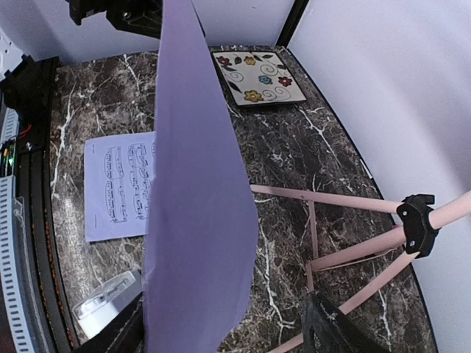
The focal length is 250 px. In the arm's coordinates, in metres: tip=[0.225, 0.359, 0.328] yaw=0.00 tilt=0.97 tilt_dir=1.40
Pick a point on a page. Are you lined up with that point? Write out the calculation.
Page: pixel (118, 159)
Going straight down, the gripper lands at: (182, 302)
Gap right in the image: about -0.139 m
Gap up in the image: about 0.243 m
Image right, in the arm's axes = (cos(yaw), sin(yaw)) = (cos(0.00), sin(0.00)) = (1.000, 0.000)
Image up, in the arm's axes = (-sin(yaw), cos(yaw)) = (0.000, 1.000)
Move = gap right * image right + gap up * image up = -0.139 * (1.000, 0.000) + 0.243 * (0.000, 1.000) = (-0.139, 0.243) m
New position = tip + move = (0.225, 0.359) + (-0.139, 0.243) = (0.086, 0.602) m
Distance to move = sqrt((-0.139)^2 + 0.243^2) = 0.280 m
Lined up (within 0.02 m)? 0.280 >= 0.02, so no
